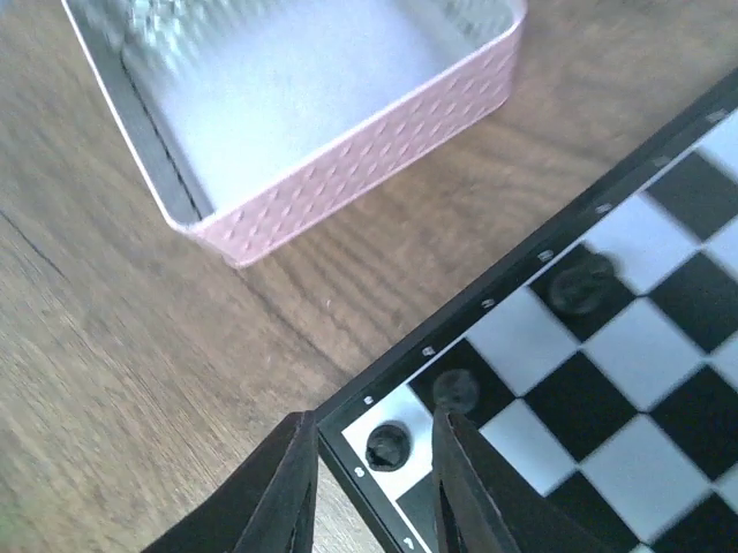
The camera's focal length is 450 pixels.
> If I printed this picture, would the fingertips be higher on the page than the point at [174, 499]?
Yes
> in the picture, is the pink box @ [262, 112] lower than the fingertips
No
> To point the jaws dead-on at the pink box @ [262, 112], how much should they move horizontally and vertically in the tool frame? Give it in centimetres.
6.2 centimetres left, 4.9 centimetres up
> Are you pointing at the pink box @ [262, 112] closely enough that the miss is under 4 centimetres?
No
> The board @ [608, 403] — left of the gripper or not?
No
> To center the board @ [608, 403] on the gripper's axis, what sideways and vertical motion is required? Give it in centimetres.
8.9 centimetres right, 4.4 centimetres down
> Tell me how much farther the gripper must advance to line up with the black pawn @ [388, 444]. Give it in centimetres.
6.1 centimetres
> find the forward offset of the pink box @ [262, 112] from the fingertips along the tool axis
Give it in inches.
7.5 inches
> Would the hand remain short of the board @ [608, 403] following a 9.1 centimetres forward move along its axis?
No
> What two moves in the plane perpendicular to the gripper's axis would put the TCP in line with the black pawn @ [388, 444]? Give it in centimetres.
0.6 centimetres right, 6.3 centimetres down
